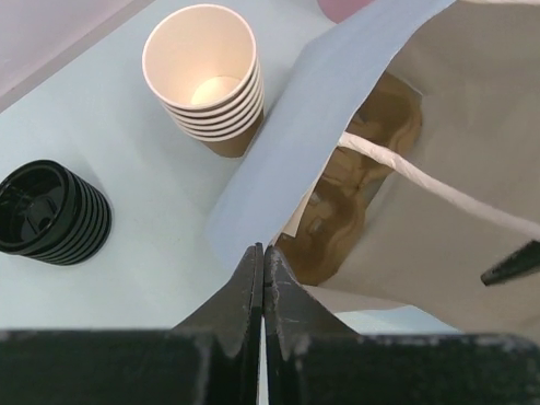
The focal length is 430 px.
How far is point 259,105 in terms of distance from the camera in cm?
37.3

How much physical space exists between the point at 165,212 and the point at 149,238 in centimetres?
3.1

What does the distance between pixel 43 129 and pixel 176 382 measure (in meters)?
0.542

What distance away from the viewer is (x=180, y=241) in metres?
0.443

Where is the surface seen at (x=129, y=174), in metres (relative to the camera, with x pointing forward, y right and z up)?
(0.469, -0.155, 0.031)

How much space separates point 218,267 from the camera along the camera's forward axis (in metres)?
0.432

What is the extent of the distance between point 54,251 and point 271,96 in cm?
26.8

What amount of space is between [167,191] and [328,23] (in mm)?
262

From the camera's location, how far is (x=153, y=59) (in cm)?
33.6

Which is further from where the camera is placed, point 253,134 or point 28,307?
point 28,307

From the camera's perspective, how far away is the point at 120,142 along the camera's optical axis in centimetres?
48.0

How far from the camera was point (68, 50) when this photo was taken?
1.732ft

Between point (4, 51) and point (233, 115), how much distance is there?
1.088ft

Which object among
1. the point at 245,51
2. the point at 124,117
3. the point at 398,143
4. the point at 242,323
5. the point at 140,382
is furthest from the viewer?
the point at 124,117

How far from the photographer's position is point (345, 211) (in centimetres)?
40.9

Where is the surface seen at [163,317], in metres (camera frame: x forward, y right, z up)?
(0.427, -0.107, -0.116)

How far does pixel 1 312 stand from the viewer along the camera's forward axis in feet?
1.474

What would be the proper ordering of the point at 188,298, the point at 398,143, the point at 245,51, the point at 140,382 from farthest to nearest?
the point at 188,298, the point at 398,143, the point at 245,51, the point at 140,382

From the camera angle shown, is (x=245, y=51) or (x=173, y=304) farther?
(x=173, y=304)

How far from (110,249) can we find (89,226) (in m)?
0.052

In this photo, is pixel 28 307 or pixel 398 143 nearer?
pixel 398 143

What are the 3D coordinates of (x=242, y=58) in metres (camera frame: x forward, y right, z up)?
(0.374, -0.024, 0.126)

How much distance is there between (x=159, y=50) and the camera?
339 mm
